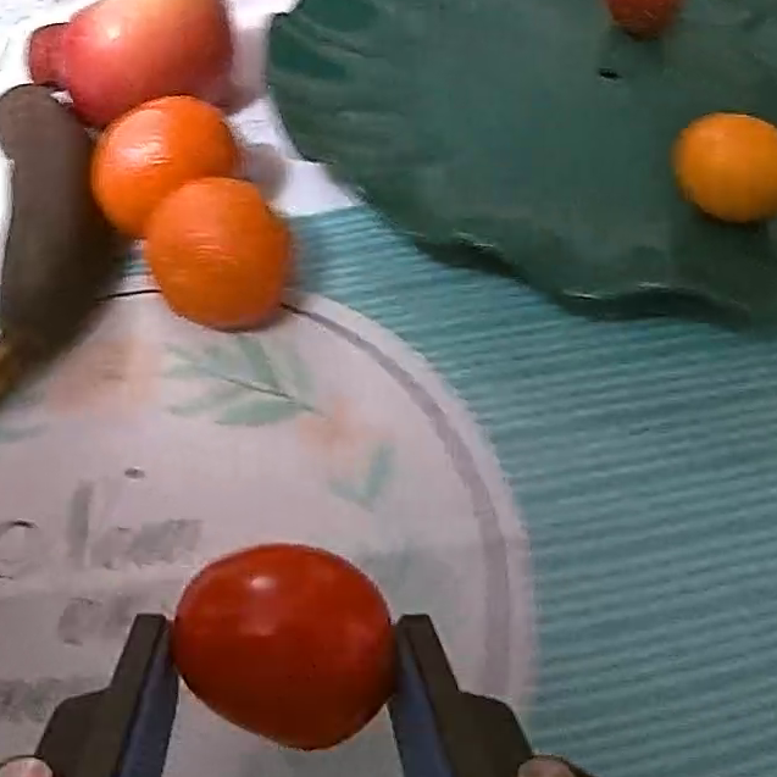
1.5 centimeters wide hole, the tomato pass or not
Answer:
No.
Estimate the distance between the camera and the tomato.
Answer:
It's roughly 10.2 centimeters from the lens.
